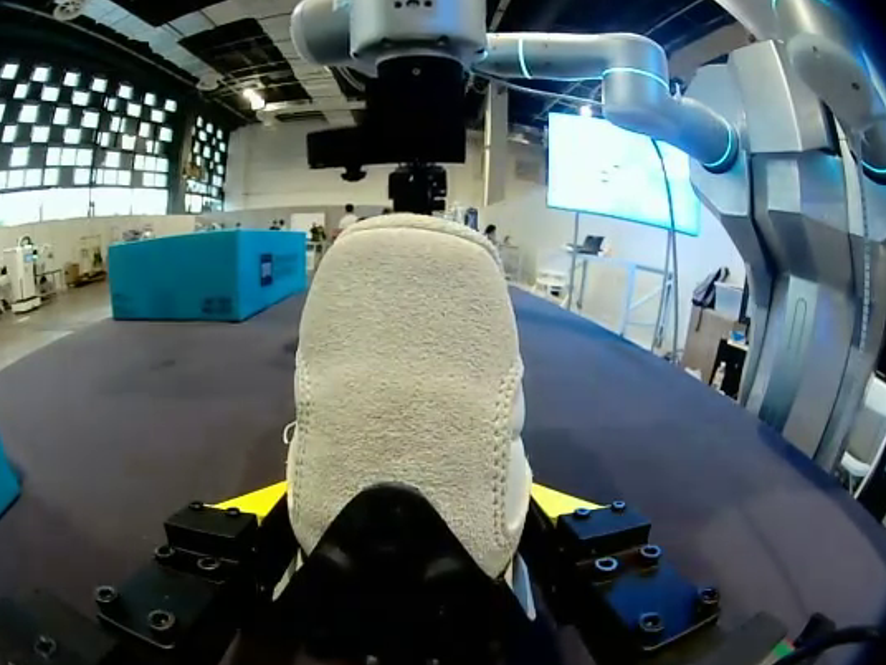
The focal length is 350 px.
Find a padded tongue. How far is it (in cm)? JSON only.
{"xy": [407, 359], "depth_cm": 8.4}
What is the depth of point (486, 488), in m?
0.08
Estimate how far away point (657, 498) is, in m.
0.16
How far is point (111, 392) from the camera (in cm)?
23.1
